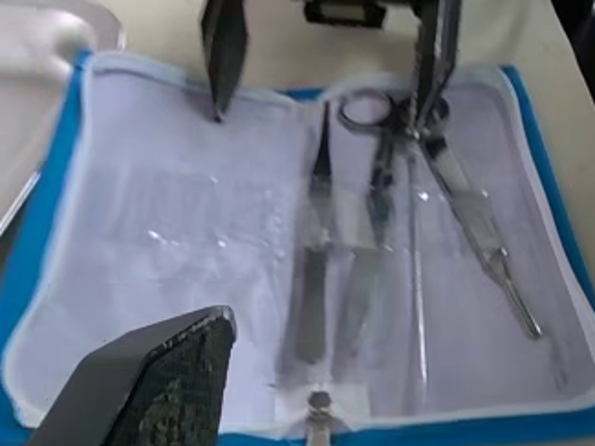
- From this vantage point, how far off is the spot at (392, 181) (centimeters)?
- Close to 26.6 cm.
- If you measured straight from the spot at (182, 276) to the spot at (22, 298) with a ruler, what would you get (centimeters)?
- roughly 4.5 cm
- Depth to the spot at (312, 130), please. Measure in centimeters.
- Close to 28.9 cm.
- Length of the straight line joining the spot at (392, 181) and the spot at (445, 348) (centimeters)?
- It comes to 7.4 cm.
